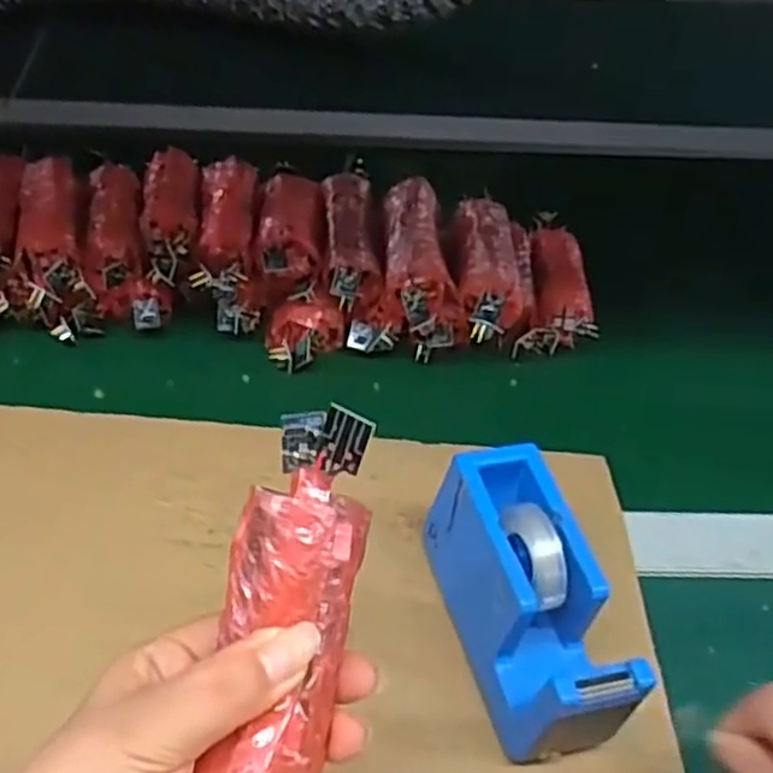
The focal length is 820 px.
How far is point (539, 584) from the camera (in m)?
0.362
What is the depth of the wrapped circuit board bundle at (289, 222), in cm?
57.3
